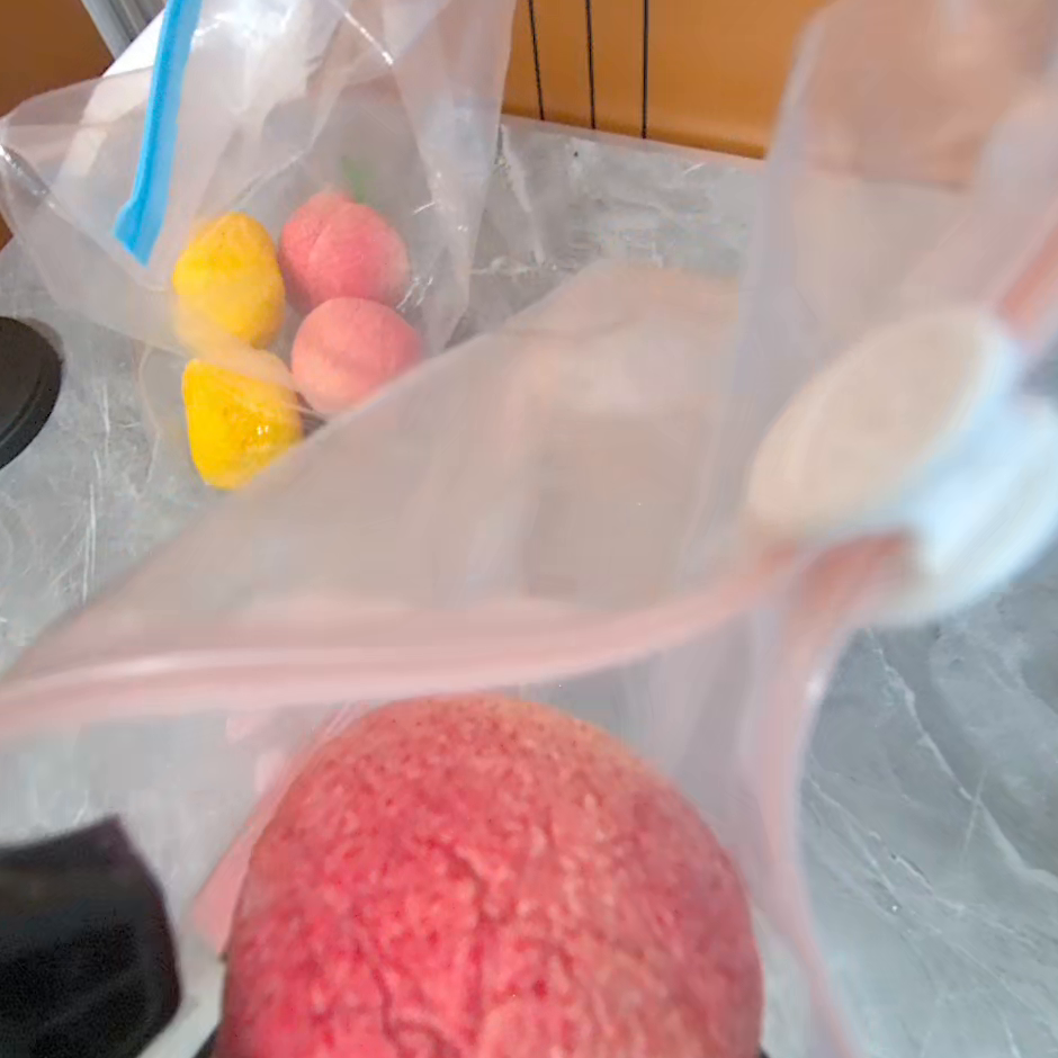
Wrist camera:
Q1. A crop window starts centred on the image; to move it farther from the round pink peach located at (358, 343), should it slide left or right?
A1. right

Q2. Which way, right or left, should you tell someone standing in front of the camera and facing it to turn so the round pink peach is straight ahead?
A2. right

